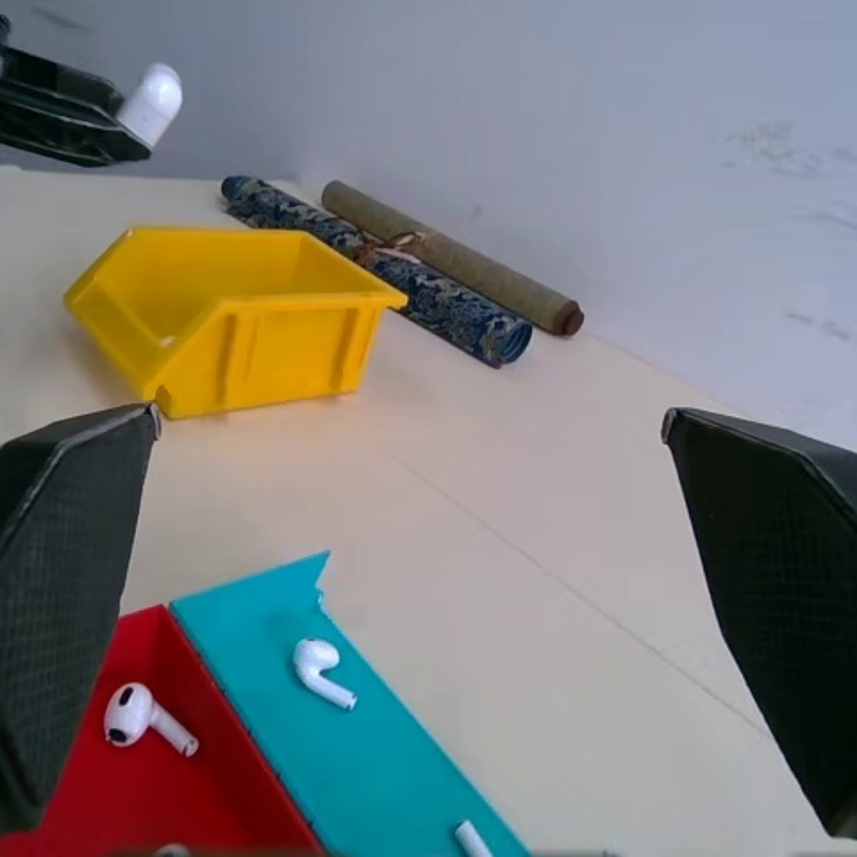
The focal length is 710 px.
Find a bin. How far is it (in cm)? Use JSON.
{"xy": [215, 320], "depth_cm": 40.6}
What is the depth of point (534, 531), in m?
0.459
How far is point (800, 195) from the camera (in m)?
0.660
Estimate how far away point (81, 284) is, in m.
0.453
